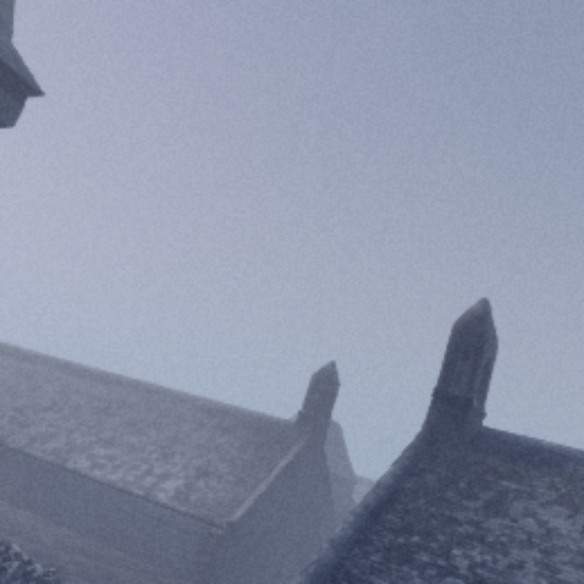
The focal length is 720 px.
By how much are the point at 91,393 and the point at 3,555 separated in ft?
78.5

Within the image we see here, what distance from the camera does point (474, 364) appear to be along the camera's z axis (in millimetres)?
22283

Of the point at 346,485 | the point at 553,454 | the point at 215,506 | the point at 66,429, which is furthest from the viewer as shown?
the point at 346,485

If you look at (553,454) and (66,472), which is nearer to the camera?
(553,454)

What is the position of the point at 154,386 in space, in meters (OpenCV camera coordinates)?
(-8.96, 6.36, 48.62)

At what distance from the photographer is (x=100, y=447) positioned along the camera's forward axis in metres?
42.5

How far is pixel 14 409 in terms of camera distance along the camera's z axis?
4735 cm

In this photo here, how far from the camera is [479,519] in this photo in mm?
18468

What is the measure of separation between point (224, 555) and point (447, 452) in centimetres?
1745

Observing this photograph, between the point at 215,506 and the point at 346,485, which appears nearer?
the point at 215,506

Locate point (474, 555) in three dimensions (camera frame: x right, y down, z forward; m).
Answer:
(4.48, 6.43, 17.36)

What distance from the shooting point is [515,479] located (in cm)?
1979

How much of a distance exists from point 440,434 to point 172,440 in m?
24.0

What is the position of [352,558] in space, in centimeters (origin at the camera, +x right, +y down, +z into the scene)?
(155, 654, 1768)

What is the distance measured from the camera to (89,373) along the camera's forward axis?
51.3 metres

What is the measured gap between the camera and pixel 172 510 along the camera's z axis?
121ft

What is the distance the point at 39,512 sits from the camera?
134 ft

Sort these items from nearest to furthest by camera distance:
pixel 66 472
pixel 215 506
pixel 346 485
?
pixel 215 506 → pixel 66 472 → pixel 346 485

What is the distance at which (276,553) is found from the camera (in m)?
39.7

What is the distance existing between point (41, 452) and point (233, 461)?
11.4m

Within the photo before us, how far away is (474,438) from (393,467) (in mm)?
2980

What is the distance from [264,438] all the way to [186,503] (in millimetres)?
6461
